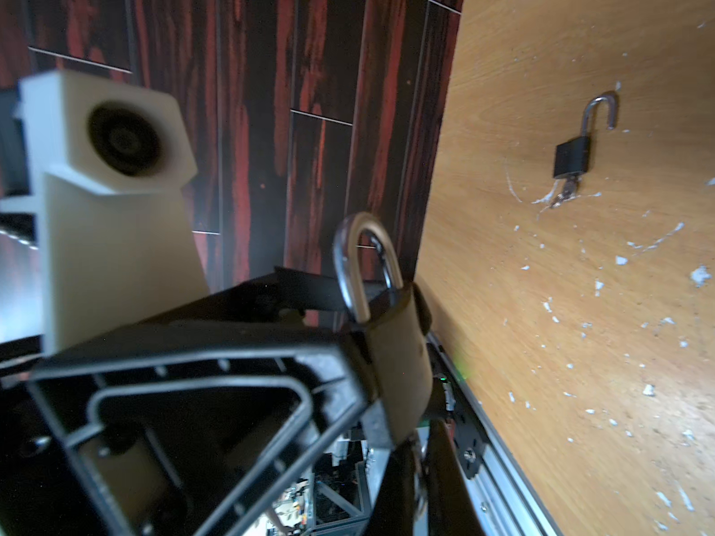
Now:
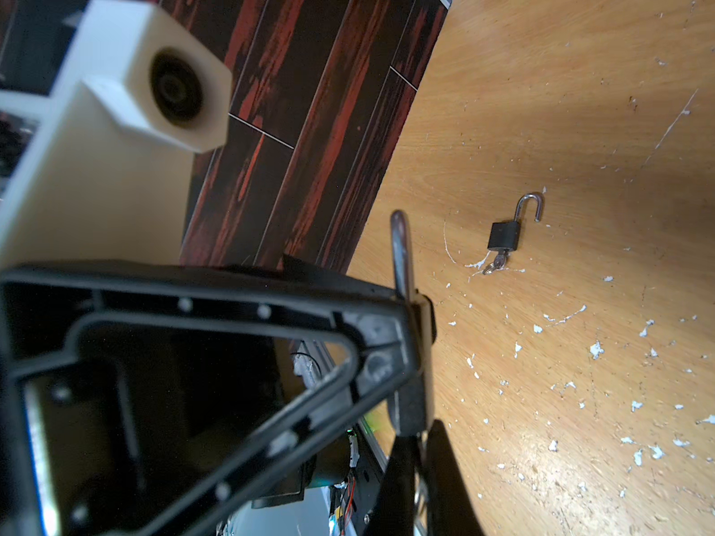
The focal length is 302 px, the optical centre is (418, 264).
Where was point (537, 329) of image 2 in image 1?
[621, 260]
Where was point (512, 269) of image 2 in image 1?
[585, 196]
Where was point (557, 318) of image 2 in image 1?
[645, 243]
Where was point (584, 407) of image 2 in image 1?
[687, 346]
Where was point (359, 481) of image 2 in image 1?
[457, 422]
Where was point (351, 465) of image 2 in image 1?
[449, 409]
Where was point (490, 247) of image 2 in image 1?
[556, 175]
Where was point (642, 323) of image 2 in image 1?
out of view
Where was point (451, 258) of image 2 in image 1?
[516, 198]
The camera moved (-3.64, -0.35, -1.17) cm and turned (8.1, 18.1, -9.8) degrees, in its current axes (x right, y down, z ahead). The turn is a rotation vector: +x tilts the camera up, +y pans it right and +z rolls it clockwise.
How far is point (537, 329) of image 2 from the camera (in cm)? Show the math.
Same point in image 1: (621, 260)
Lens distortion: small
Corrected for the turn = (621, 260) rotated by (-8.1, -18.1, 9.8) degrees = (500, 324)
Shift in x = 500 - 537 = -37 px
Pixels from centre = 500 - 418 = 82 px
Depth = (focal length * move right - pixels from centre * move ahead) / shift = (302 * (-3.64) - 82 * (-1.17)) / (-37) = (-1099.28 - (-95.94)) / (-37) = -1003.34 / (-37) = 27.1 cm
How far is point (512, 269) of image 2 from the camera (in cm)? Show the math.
Same point in image 1: (585, 196)
Lens distortion: small
Corrected for the turn = (585, 196) rotated by (-8.1, -18.1, 9.8) degrees = (479, 263)
Shift in x = 479 - 512 = -33 px
Pixels from centre = 479 - 418 = 61 px
Depth = (focal length * move right - pixels from centre * move ahead) / shift = (302 * (-3.64) - 61 * (-1.17)) / (-33) = (-1099.28 - (-71.37)) / (-33) = -1027.91 / (-33) = 31.1 cm
